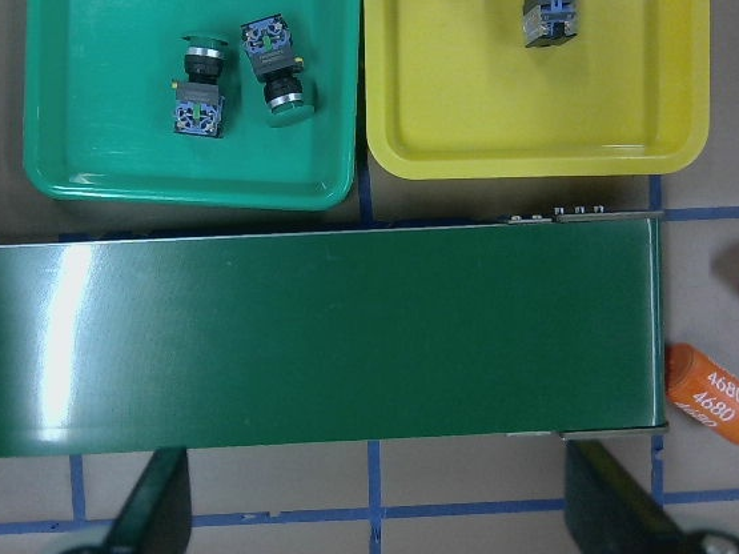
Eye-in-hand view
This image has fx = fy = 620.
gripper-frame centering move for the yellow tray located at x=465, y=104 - Right: 3.8 inches, then up: 4.9 inches.
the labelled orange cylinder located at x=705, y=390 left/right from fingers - Right: 11.1 inches.
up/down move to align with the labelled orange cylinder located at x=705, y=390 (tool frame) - Down: 3.9 inches.
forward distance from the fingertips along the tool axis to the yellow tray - 13.8 inches.
